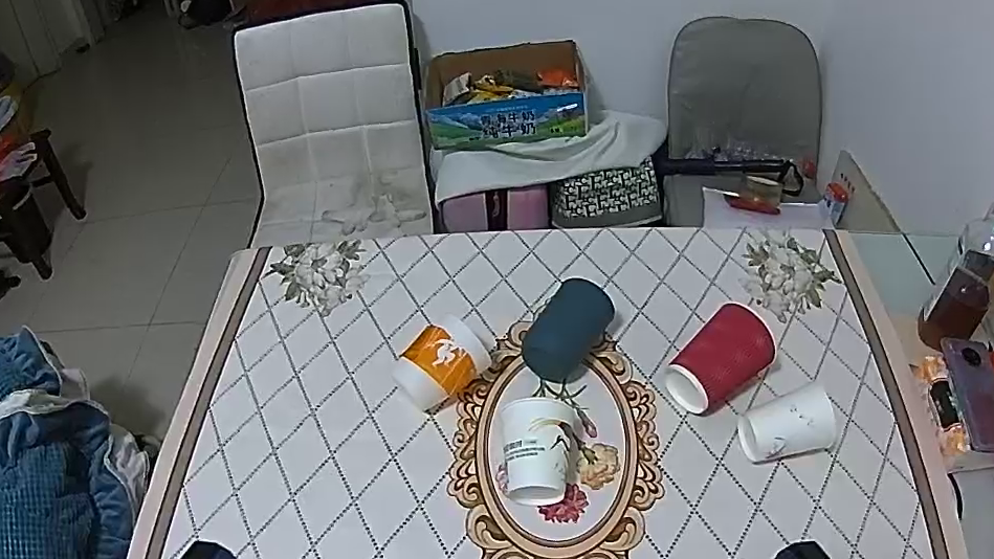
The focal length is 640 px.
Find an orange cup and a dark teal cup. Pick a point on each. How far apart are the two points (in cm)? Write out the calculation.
Orange cup: pixel (440, 364), depth ≈ 65.4 cm
Dark teal cup: pixel (568, 325), depth ≈ 68.6 cm
Difference in the image plane ≈ 14.0 cm
Depth difference = 68.6 - 65.4 = 3.2 cm
Total distance = sqrt(difference in the image plane^2 + depth difference^2) = sqrt(14.0^2 + 3.2^2) = 14.4 cm
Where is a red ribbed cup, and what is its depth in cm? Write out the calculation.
Position in the image: (720, 359)
Edges: (676, 407), (763, 321)
Apparent size = sqrt((763 - 676)^2 + (407 - 321)^2) = 122 px
Physical size ≈ 13.5 cm
Depth = focal length * physical size / apparent size = 640 * 13.5 / 122 = 70.8 cm
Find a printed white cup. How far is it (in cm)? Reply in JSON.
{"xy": [536, 450], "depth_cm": 59.4}
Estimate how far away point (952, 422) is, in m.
0.60
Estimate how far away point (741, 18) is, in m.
1.28
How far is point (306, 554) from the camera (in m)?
0.59
